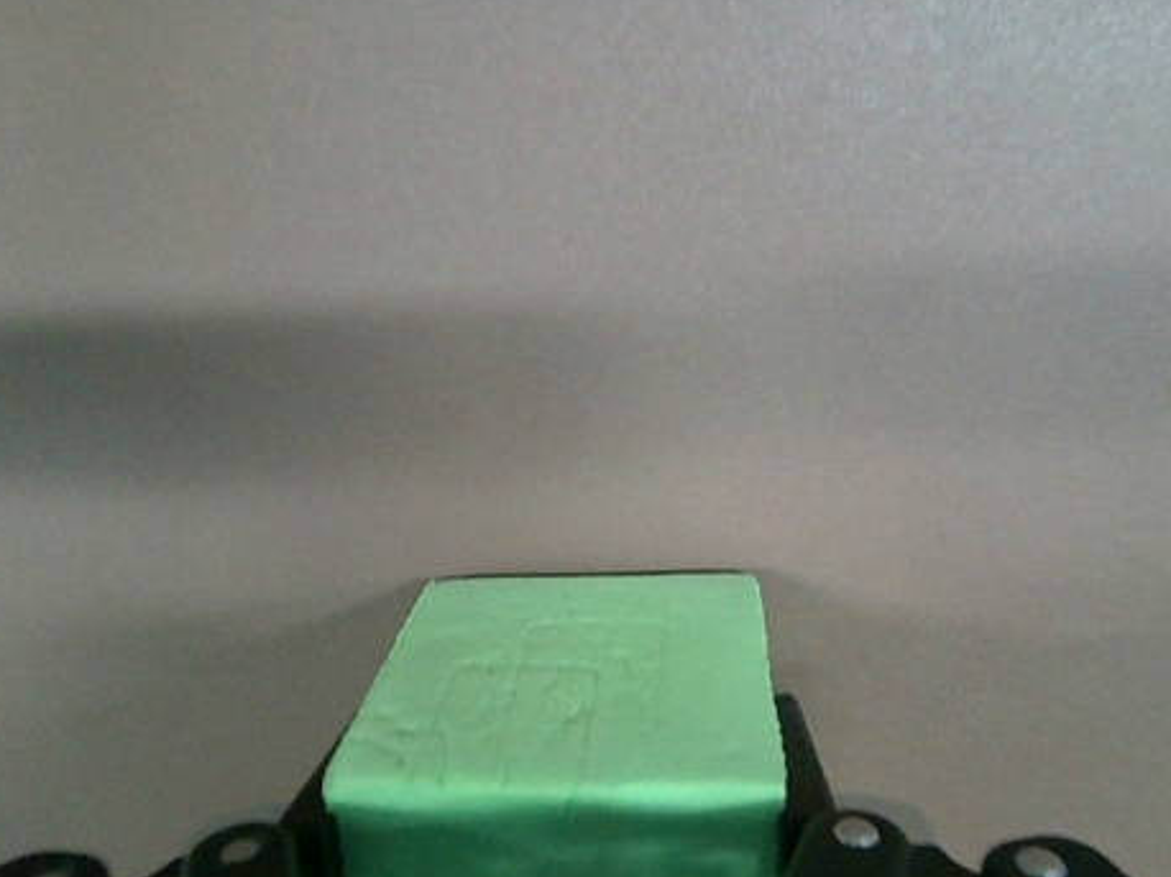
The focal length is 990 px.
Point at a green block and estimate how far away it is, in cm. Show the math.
Pixel: (556, 776)
Opposite edges: (325, 779), (783, 779)
Apparent size = 783 - 325 = 458 px
True size ≈ 5.5 cm
Depth = focal length × true size / apparent size = 990 × 5.5 / 458 = 11.9 cm
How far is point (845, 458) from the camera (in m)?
0.17
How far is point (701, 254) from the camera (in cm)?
16.8
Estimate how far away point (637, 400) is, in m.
0.17
